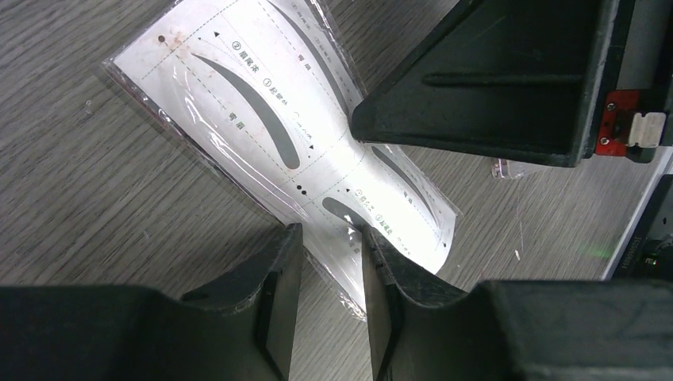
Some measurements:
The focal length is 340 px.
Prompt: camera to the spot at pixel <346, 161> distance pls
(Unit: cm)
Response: 15.8 cm

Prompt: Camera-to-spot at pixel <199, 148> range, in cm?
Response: 13.2 cm

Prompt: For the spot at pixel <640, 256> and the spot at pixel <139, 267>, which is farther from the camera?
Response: The spot at pixel <640, 256>

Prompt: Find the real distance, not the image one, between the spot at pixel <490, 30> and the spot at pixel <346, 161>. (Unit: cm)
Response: 7.6 cm

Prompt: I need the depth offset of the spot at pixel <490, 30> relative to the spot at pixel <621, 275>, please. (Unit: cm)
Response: -17.6 cm

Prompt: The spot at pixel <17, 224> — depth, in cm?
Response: 10.8 cm

